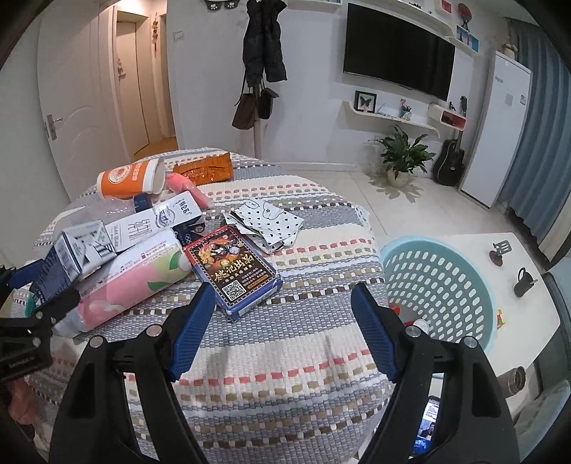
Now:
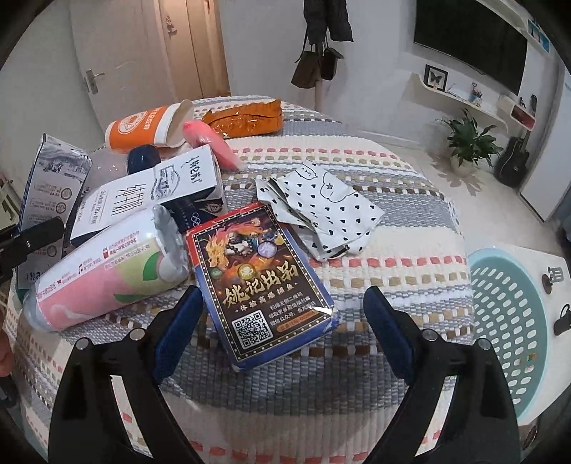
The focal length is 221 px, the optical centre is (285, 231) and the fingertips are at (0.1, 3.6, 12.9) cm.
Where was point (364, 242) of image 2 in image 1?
[293, 238]
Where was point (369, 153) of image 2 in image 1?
[295, 185]
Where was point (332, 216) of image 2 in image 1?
[271, 228]
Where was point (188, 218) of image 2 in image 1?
[183, 238]
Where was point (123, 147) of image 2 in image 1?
[114, 194]
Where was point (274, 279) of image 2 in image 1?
[241, 264]
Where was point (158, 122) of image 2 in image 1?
[144, 174]
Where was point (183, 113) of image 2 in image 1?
[160, 167]
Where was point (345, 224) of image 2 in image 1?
[280, 230]
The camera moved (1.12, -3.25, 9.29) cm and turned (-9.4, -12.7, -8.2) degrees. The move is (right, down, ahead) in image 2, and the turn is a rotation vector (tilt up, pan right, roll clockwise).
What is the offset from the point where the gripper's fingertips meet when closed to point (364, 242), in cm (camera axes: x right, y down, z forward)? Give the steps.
Same point in image 1: (293, 238)
Lens distortion: small
Corrected for the turn = (293, 238) rotated by (9.4, 12.7, 8.2) degrees = (345, 206)
Disparity in y = 206 - 242 = -36 px
Pixels from centre = 206 - 231 = -25 px
Depth = (focal length * move down - pixels from centre * move ahead) / disparity = (221 * (-3.25) - (-25) * 9.29) / (-36) = (-718.25 - (-232.25)) / (-36) = -486 / (-36) = 13.5 cm
Right of the camera ~ 5.1 cm
Down from the camera ~ 0.7 cm
Offset = (right, down, depth) - fingertips = (5.1, 0.7, 13.5) - (0.1, 3.6, 12.9) = (5.0, -2.9, 0.6) cm
Between the fingers? no
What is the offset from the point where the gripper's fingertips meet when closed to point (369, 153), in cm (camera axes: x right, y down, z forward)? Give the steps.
Same point in image 1: (295, 185)
Lens distortion: too large to triangulate
Depth by eye ~ 20.3 cm
Right of the camera ~ 8.6 cm
Down from the camera ~ -8.0 cm
Offset = (right, down, depth) - fingertips = (8.6, -8.0, 20.3) - (0.1, 3.6, 12.9) = (8.5, -11.6, 7.4) cm
Between the fingers? no
